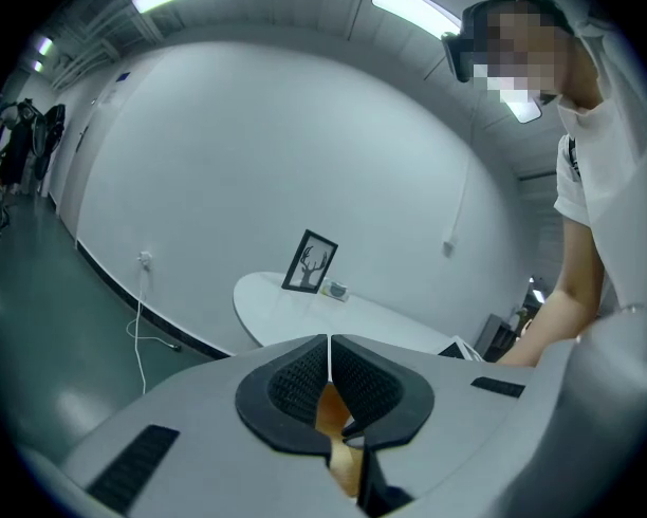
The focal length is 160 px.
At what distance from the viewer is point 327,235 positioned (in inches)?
32.50

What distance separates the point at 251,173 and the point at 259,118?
35.4cm

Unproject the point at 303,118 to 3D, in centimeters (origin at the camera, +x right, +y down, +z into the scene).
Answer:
(-11.5, -79.8, 73.4)

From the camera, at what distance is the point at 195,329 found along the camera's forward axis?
31.02 inches

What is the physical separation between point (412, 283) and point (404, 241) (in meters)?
0.278

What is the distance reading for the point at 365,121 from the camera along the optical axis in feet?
2.530

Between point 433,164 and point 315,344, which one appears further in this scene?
point 433,164

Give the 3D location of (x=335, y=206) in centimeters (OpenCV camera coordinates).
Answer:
(6.3, -27.6, 81.3)

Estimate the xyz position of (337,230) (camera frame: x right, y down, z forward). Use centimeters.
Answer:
(7.5, -14.8, 82.9)

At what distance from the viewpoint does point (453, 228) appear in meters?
0.925

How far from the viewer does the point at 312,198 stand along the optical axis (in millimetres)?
795

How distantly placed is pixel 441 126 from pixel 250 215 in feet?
4.909

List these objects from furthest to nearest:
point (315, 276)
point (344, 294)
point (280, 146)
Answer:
1. point (280, 146)
2. point (344, 294)
3. point (315, 276)

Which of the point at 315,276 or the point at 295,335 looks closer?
the point at 295,335

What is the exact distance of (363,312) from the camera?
2.074ft

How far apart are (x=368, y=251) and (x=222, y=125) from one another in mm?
1134

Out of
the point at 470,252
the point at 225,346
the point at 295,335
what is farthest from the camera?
the point at 470,252

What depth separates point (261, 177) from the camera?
75.2 cm

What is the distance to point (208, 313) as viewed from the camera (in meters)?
0.791

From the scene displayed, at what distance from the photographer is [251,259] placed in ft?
2.597

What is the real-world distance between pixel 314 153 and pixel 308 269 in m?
0.640

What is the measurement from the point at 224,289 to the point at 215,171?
64.7 cm

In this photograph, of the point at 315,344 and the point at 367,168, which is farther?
the point at 367,168
